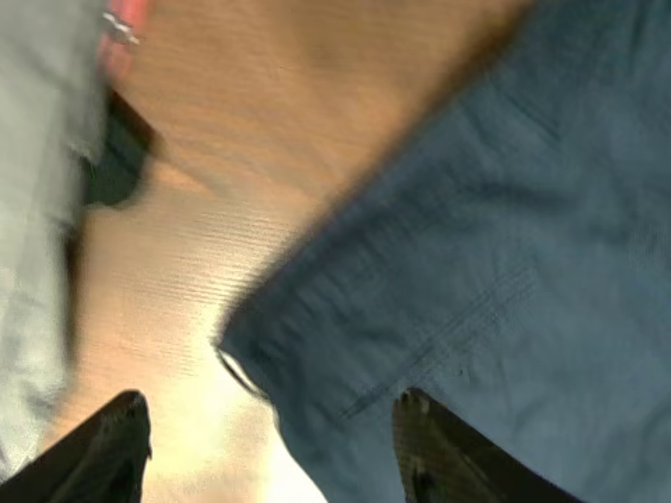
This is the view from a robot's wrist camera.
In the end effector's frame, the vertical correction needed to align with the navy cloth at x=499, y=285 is 6 cm down.
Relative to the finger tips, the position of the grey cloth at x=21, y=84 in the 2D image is higher.
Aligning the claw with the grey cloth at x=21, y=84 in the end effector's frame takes 12 cm left and 5 cm up.
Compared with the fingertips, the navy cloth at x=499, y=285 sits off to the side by 13 cm right.
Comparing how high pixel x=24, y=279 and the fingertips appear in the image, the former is higher.
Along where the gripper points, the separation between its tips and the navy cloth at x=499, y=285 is 15 cm.
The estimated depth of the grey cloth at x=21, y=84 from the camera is 21 cm.
